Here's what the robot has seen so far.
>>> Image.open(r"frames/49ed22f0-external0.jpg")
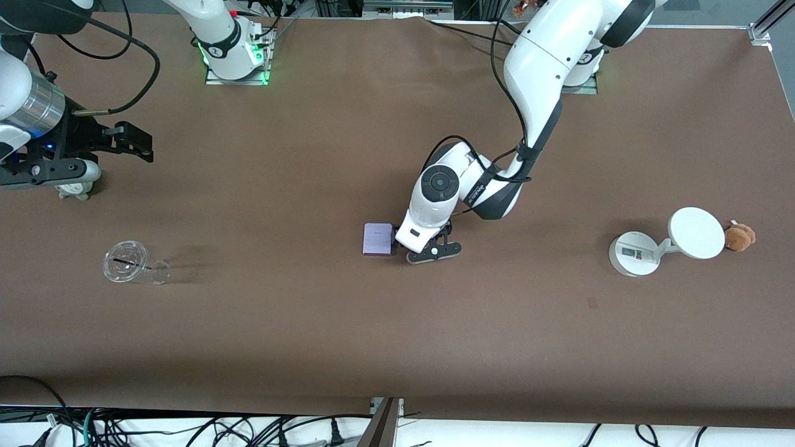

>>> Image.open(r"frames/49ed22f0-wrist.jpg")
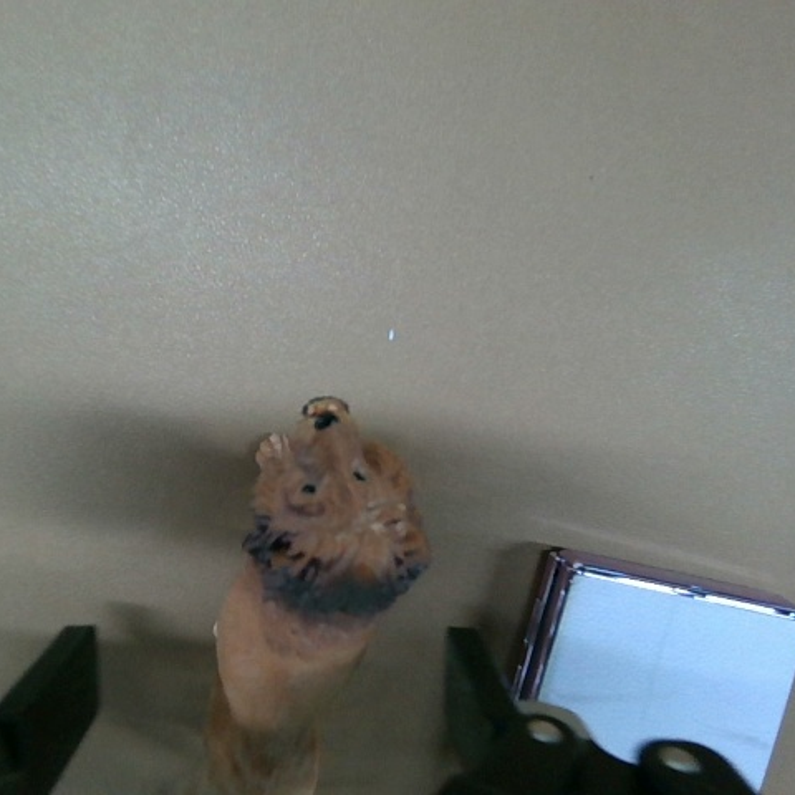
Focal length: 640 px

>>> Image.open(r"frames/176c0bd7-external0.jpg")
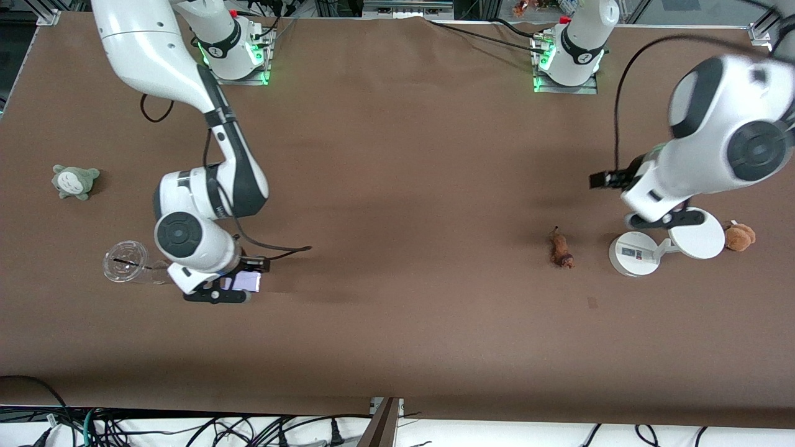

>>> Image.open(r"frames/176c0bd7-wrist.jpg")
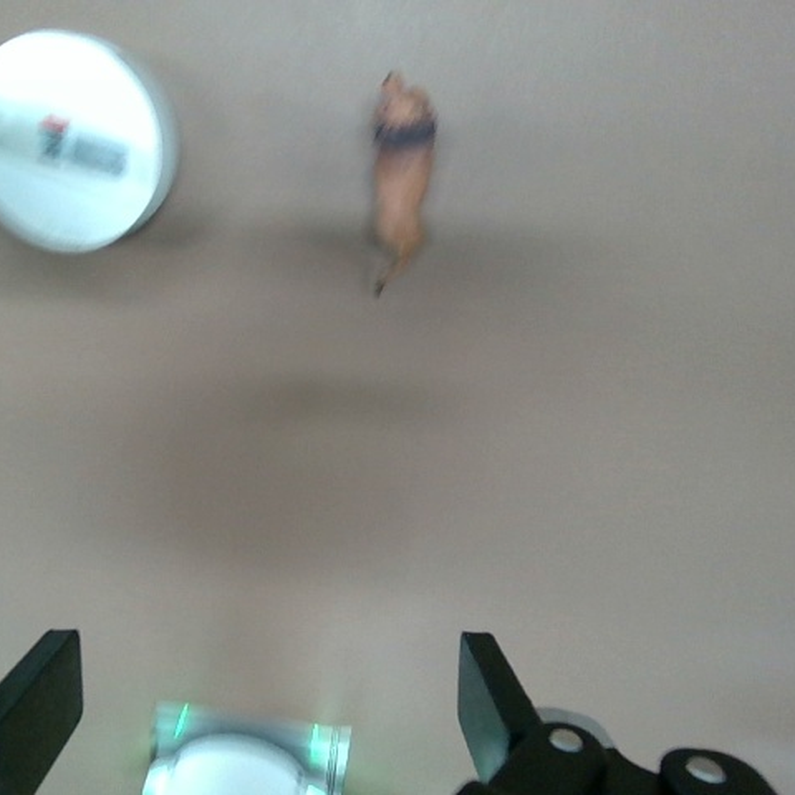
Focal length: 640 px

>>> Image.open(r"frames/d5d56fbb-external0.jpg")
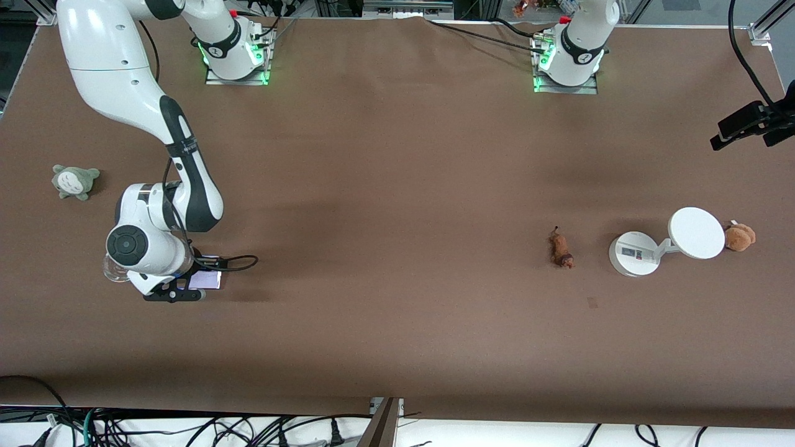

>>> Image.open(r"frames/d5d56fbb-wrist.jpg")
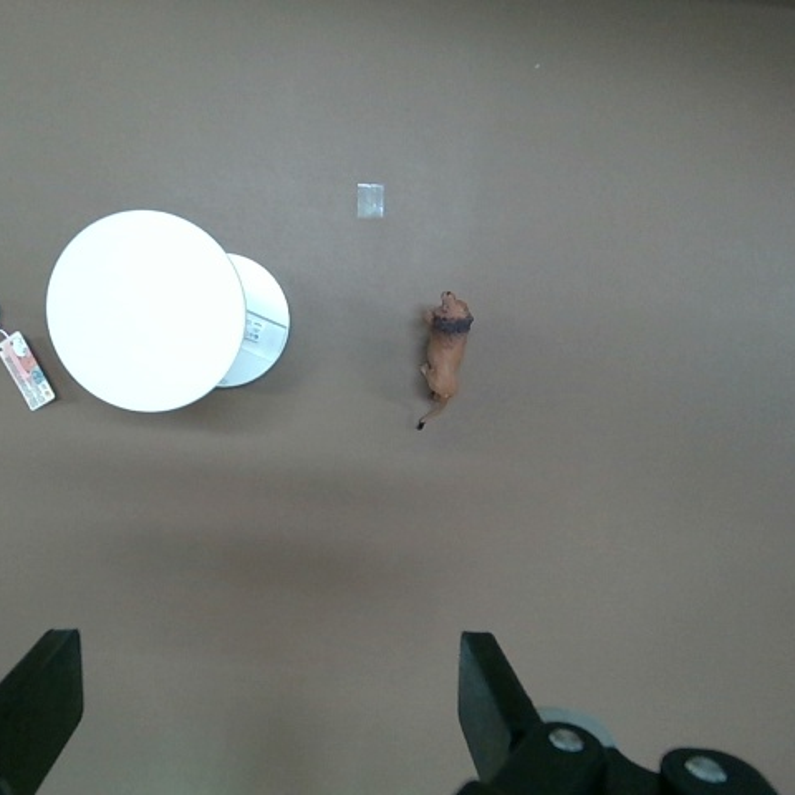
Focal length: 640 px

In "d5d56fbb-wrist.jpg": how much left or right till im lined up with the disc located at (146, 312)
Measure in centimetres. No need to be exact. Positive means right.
-9
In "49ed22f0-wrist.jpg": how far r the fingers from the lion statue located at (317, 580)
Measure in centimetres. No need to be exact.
6
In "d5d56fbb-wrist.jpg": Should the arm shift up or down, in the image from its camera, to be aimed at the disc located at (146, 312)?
up
